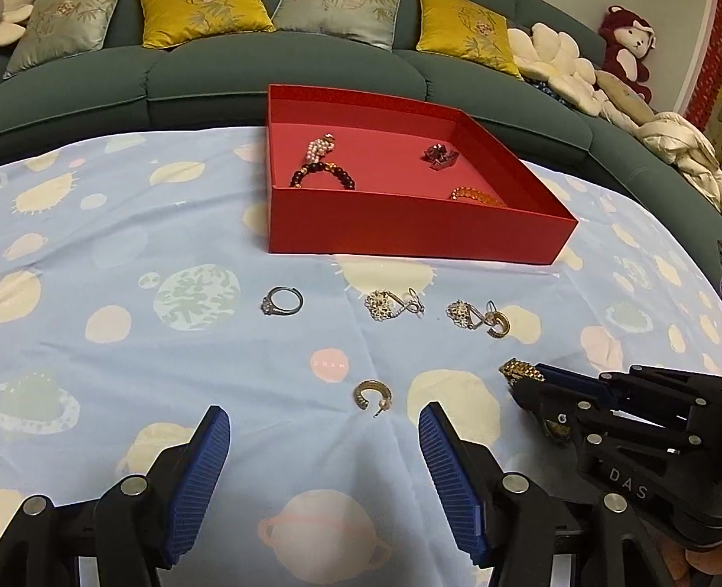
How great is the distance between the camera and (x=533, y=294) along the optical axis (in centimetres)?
25.8

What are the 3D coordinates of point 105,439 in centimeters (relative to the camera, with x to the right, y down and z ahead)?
(-11.4, 6.4, 12.5)

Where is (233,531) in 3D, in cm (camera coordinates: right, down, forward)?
(-4.9, 9.3, 11.6)

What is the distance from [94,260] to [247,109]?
2.299 ft

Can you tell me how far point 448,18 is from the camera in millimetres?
1043

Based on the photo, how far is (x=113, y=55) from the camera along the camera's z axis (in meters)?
0.684

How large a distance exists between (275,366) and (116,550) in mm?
130

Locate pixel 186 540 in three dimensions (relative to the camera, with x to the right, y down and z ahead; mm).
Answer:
(-40, 58, 65)

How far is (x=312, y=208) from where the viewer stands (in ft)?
0.681

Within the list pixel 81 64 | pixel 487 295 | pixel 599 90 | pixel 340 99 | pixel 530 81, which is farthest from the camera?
pixel 599 90

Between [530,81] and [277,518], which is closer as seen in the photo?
[277,518]

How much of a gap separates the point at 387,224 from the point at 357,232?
1.9cm

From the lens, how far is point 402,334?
0.205 meters

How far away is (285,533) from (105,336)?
137 mm

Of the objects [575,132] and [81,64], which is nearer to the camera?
[81,64]

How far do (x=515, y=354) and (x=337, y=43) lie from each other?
1033 millimetres

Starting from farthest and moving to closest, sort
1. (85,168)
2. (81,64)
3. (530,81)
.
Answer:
(530,81), (81,64), (85,168)

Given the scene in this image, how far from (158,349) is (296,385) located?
7.4 cm

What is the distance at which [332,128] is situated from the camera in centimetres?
39.3

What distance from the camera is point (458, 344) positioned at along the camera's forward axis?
20.8 centimetres

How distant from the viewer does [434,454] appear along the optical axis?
0.339 ft

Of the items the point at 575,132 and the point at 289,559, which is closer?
the point at 289,559

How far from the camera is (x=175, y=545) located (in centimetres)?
5.7
